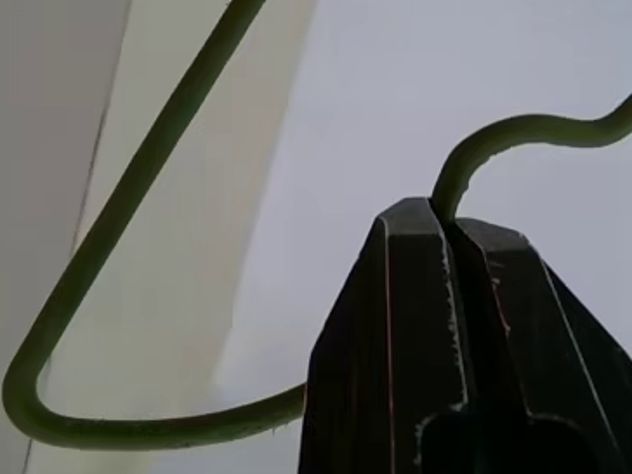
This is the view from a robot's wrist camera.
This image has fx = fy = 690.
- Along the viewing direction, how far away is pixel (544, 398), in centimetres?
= 6.1
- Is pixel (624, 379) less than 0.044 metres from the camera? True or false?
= false
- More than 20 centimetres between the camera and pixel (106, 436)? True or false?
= false
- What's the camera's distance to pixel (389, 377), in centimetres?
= 6.2
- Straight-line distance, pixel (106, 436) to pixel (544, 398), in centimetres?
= 6.5
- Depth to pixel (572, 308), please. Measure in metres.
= 0.069
